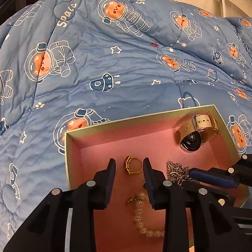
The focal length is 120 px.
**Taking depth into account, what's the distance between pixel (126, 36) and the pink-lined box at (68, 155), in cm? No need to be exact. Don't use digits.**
Twenty-eight centimetres

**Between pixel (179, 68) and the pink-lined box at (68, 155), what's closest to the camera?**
The pink-lined box at (68, 155)

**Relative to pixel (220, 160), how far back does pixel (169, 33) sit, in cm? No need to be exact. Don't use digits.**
Nine centimetres

